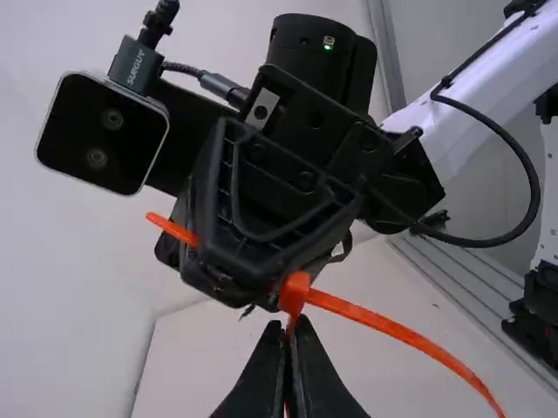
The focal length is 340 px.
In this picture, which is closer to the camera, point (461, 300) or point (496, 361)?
point (496, 361)

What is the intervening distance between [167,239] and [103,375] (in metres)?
0.66

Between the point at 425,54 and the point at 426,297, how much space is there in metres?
0.57

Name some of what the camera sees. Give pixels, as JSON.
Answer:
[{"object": "strap", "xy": [410, 339]}]

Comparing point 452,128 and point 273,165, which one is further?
point 452,128

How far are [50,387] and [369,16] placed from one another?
3.080 ft

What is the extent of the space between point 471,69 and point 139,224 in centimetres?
78.9

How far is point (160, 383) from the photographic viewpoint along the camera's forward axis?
71.6cm

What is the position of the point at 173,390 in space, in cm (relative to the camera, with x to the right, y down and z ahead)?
(-22.9, 36.4, 68.7)

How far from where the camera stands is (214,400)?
0.63 meters

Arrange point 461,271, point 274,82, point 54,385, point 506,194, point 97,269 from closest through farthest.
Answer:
point 274,82, point 54,385, point 461,271, point 97,269, point 506,194

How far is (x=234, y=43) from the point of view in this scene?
74.4 centimetres

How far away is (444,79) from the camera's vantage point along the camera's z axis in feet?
0.90

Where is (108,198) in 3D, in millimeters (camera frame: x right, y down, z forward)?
(-428, -34, 814)

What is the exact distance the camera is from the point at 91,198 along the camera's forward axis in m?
0.81

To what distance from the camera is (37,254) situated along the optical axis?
0.60 metres

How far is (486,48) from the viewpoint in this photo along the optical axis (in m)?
0.28

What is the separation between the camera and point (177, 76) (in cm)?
74.5
